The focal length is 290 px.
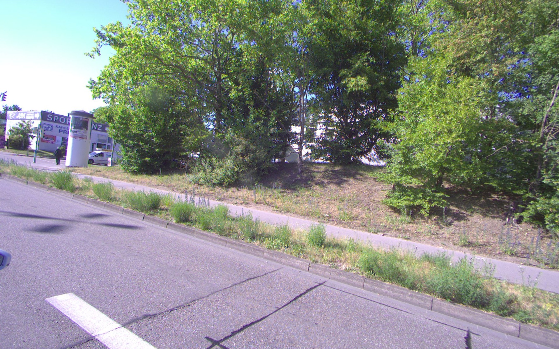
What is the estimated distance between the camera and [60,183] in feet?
34.9

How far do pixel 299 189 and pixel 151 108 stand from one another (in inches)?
399

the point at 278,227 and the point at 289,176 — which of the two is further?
the point at 289,176

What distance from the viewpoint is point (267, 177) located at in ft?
48.0

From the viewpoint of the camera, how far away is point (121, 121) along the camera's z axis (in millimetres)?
16689

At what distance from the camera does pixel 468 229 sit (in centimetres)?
878

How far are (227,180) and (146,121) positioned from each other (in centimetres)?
613

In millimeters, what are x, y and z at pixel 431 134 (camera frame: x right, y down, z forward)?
(4714, -1458, 9012)

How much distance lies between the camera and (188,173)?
16459 mm

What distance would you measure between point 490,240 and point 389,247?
3.42 m

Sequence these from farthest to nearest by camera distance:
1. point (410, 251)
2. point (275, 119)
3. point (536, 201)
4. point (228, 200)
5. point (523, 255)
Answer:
point (275, 119) → point (228, 200) → point (536, 201) → point (523, 255) → point (410, 251)

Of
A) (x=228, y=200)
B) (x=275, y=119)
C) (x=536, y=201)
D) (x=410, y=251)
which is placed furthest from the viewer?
(x=275, y=119)

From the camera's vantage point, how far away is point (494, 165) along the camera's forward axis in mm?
10576

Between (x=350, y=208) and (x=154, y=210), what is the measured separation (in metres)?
6.68

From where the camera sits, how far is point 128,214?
8201mm

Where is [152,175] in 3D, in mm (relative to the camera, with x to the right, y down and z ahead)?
(-7648, -398, 17137)

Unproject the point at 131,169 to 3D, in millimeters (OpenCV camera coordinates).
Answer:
(-8954, -719, 17267)

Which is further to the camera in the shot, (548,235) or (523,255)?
(548,235)

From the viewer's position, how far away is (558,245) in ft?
21.9

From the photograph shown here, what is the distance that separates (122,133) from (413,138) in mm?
16390

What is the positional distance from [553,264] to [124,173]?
1973 cm

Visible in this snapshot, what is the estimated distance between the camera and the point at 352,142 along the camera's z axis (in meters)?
15.2

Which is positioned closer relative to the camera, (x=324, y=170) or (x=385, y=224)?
(x=385, y=224)
